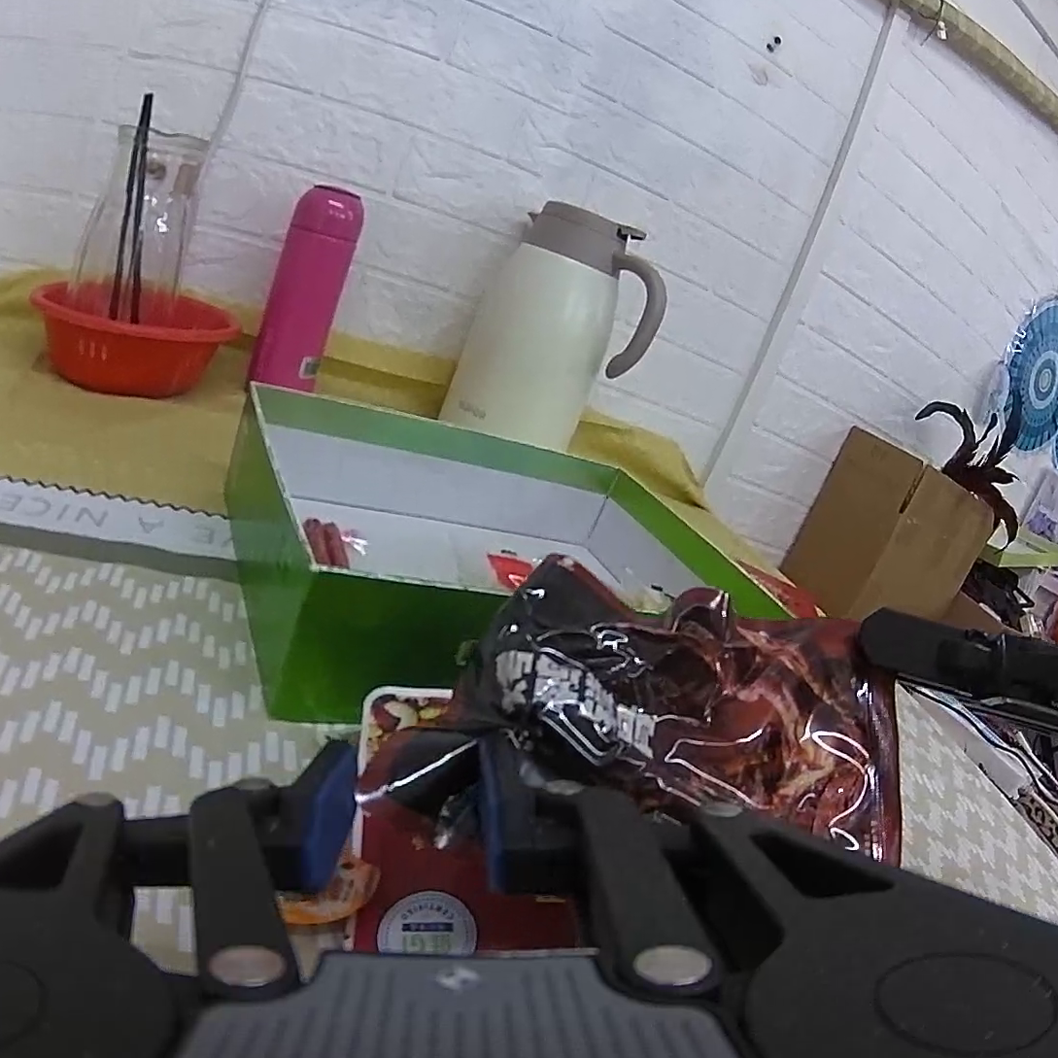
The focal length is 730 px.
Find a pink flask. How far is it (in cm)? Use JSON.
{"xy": [311, 289], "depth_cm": 58.0}
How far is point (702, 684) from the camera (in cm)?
17.1
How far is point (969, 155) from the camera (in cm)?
72.9
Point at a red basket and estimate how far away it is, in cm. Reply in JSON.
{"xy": [136, 337], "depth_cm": 46.4}
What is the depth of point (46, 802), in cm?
19.3
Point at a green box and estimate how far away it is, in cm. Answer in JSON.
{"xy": [345, 643], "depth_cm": 26.0}
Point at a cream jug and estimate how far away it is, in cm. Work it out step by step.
Position in the image: (559, 323)
Endpoints: (480, 301), (637, 363)
Size in pixels = sqrt((637 - 480)^2 + (363 - 301)^2) = 169 px
Actual size ≈ 15.7 cm
Distance = focal length * actual size / size in pixels = 730 * 15.7 / 169 = 67.8 cm
